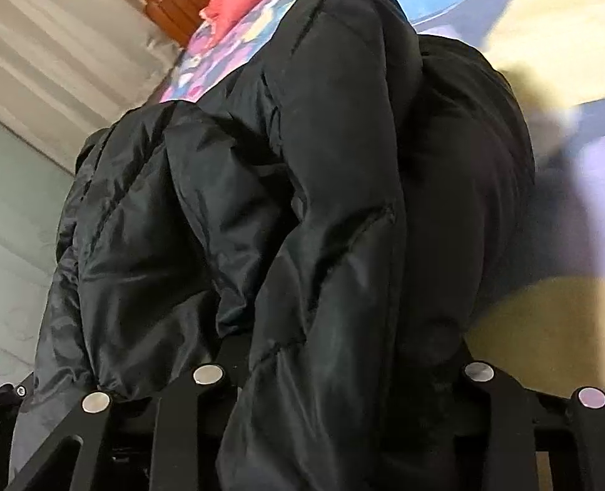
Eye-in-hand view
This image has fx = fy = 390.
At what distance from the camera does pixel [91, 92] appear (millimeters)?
about 1803 mm
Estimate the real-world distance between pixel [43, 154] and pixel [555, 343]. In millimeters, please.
about 2872 mm
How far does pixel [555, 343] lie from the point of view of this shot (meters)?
about 0.098 m
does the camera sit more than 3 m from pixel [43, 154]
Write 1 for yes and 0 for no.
0
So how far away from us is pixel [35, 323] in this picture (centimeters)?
about 179.1 cm
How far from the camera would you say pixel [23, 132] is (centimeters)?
about 201.2 cm
